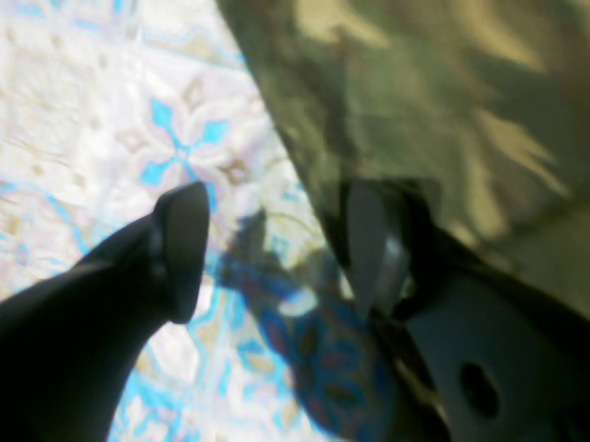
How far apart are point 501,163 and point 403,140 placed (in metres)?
0.041

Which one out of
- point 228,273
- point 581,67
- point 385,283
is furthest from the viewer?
point 228,273

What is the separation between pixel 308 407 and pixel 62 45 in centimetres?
23.8

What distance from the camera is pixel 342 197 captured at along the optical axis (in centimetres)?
15.8

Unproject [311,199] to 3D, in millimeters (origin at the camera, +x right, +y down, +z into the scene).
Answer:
(8, -10, 161)

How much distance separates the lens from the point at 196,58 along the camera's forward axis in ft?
0.539

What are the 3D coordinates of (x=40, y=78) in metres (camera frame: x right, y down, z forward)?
(-0.145, -0.081, 0.187)

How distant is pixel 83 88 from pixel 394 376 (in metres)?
0.223

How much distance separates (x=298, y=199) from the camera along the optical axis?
0.163 metres

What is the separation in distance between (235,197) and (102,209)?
81 mm

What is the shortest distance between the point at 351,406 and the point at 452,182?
0.122m

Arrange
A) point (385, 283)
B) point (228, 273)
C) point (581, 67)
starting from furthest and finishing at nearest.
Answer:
point (228, 273), point (581, 67), point (385, 283)

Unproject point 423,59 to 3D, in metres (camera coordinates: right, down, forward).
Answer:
(0.054, -0.068, 0.141)

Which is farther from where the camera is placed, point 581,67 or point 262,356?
point 262,356

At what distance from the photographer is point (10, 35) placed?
189 mm

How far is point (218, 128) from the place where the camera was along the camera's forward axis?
0.167 metres

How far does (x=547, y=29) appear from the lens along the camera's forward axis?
12.8 cm

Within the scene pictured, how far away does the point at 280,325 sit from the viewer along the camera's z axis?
174 mm

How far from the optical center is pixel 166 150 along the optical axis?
0.573 feet

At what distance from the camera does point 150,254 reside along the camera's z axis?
7.6cm

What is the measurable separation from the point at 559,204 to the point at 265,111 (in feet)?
0.438

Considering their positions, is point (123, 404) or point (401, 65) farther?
point (123, 404)

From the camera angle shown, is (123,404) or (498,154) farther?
(123,404)
